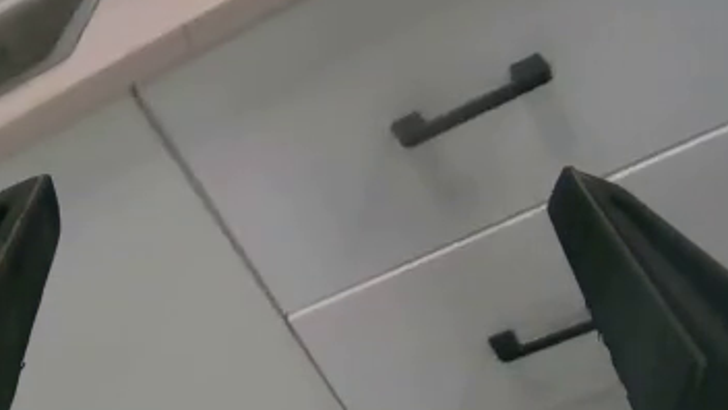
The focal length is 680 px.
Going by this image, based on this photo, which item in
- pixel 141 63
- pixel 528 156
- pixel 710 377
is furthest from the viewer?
pixel 528 156

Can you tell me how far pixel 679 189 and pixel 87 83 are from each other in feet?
1.452

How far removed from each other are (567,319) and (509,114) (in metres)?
0.208

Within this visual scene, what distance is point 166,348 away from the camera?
0.527 meters

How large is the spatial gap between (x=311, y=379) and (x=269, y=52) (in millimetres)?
289

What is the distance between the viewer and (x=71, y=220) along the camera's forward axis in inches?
17.77

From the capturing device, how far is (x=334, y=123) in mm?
460

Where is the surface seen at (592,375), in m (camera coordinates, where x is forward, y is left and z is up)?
(0.648, -0.205, -0.157)

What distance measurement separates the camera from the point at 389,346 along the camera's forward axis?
0.572m

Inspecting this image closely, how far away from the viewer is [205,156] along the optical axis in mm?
450

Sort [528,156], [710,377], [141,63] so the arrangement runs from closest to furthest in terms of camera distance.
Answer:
[710,377]
[141,63]
[528,156]

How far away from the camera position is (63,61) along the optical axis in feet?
1.519

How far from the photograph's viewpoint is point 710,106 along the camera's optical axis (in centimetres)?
52.4

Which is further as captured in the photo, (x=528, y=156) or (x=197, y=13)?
(x=528, y=156)

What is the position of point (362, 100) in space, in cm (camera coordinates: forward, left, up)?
(45.7, 0.3, 6.9)

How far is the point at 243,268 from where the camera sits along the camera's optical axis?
19.81 inches

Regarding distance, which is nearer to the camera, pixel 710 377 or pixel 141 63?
pixel 710 377

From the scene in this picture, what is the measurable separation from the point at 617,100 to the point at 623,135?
30mm

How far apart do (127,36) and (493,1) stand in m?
0.239

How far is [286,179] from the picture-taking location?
1.553 feet

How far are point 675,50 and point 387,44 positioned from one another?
201mm

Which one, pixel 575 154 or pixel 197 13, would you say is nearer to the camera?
pixel 197 13

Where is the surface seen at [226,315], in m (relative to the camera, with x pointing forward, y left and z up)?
(0.523, 0.110, -0.088)
